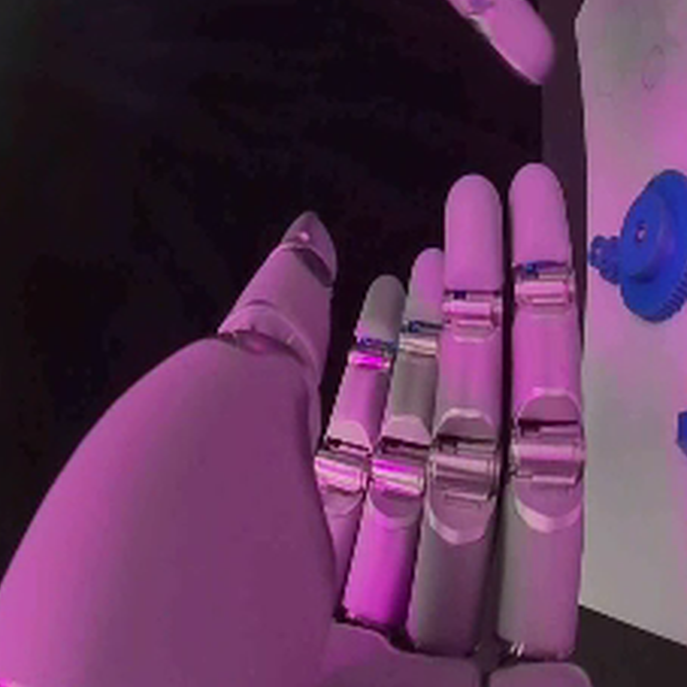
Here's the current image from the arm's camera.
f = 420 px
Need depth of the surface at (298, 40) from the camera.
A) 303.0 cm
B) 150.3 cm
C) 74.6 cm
C) 74.6 cm

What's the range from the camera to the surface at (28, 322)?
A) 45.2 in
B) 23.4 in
B) 23.4 in

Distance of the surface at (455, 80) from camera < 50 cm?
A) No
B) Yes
A) No

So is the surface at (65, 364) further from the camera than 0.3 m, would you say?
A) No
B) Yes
B) Yes

